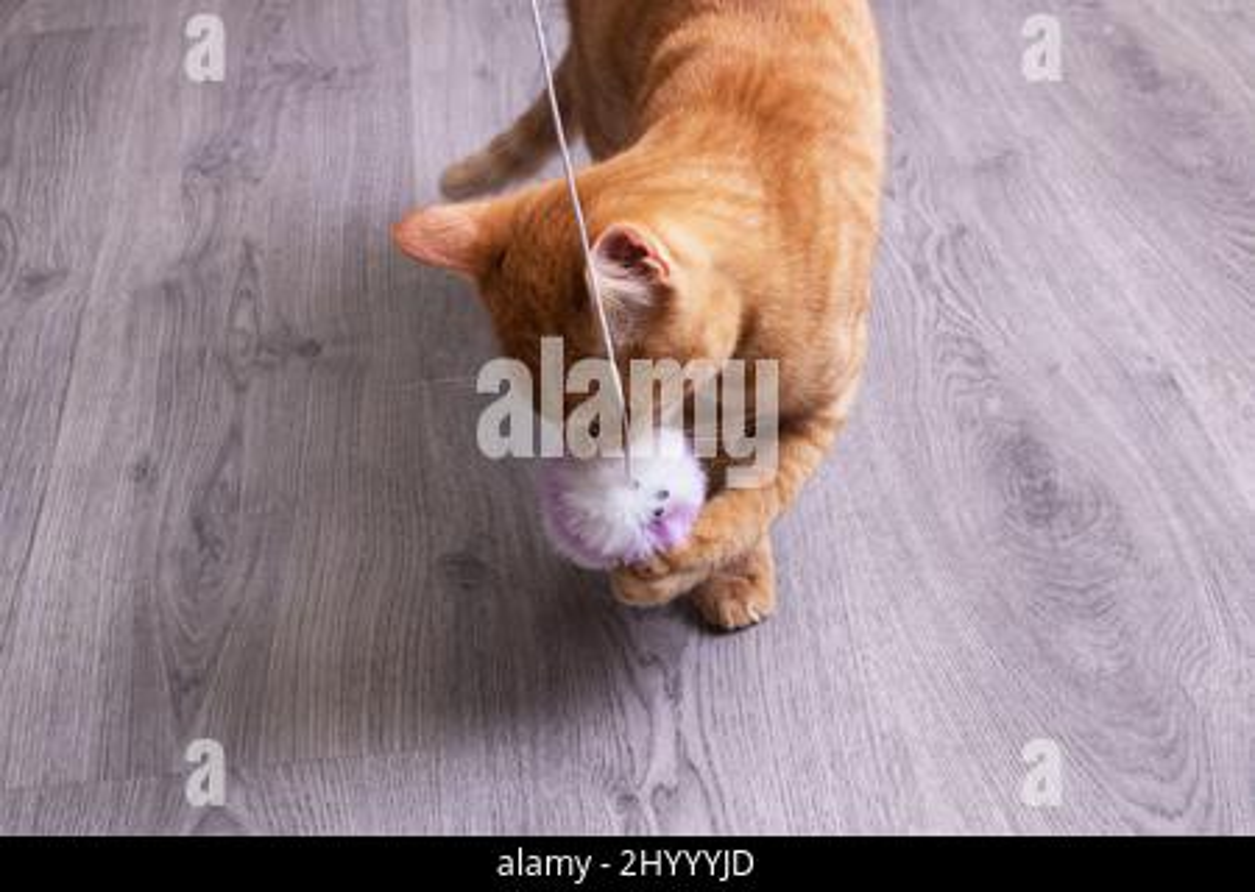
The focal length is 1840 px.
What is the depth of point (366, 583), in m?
0.67
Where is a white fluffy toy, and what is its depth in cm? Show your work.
Position in the image: (623, 503)
Opposite edges: (545, 528), (704, 475)
Size in pixels = sqrt((704 - 545)**2 + (528 - 475)**2) = 168 px
Physical size ~ 5.0 cm
Distance from the camera = focal length * physical size / size in pixels = 1840 * 5.0 / 168 = 54.8 cm
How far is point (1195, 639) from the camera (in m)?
0.63
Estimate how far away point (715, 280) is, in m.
0.52
